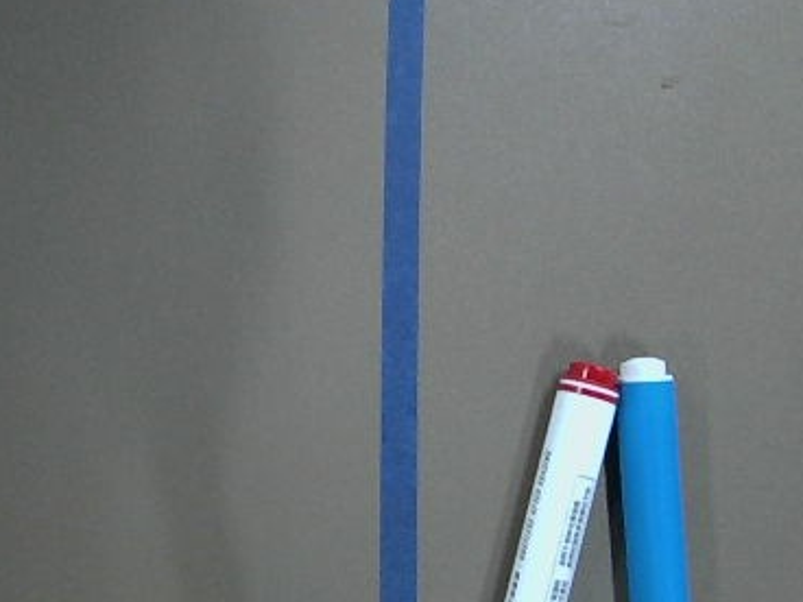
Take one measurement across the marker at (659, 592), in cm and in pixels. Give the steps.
Real span ≈ 1.5 cm
Opposite edges: (628, 595), (689, 591)
Span in the image = √((689 - 628)² + (595 - 591)²) = 61 px
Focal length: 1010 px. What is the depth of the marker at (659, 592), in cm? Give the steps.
Distance from the camera = focal length · real span / span in the image = 1010 · 1.5 / 61 = 24.8 cm
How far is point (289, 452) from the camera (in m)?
0.27
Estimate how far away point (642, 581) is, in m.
0.26
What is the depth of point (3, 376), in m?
0.27
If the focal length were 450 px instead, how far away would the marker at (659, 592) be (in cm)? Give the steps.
Distance from the camera = focal length · real span / span in the image = 450 · 1.5 / 61 = 11.1 cm
